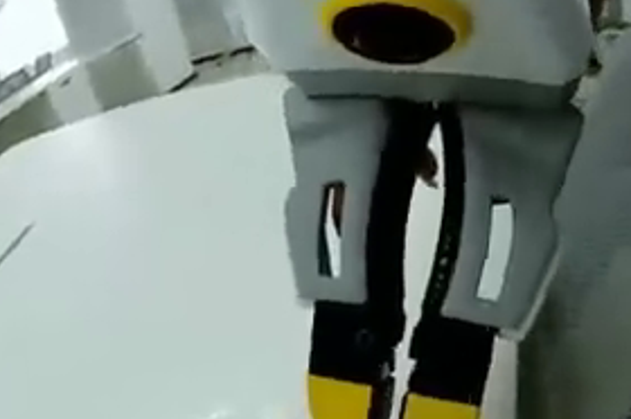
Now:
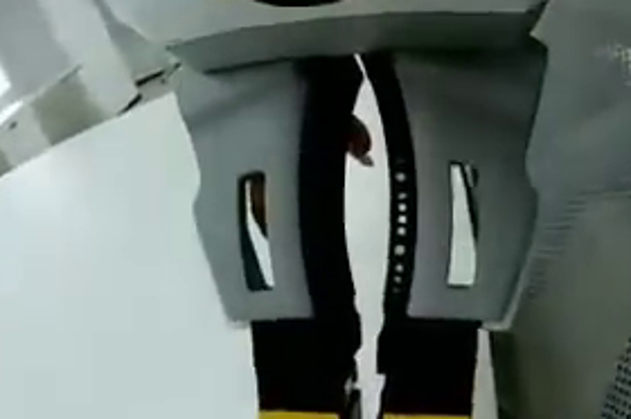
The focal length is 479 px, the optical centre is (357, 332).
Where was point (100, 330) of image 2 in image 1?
[132, 291]
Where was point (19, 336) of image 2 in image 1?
[50, 286]
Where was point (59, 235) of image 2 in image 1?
[103, 196]
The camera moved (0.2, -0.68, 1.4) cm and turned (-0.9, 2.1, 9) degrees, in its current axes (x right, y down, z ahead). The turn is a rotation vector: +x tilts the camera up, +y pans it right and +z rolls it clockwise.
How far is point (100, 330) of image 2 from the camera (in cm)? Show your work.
Match in image 1: (132, 291)
Lens distortion: too large to triangulate
Depth by eye ≈ 32.9 cm
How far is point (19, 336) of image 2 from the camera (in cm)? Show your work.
Match in image 1: (50, 286)
Lens distortion: too large to triangulate
Depth by eye ≈ 36.2 cm
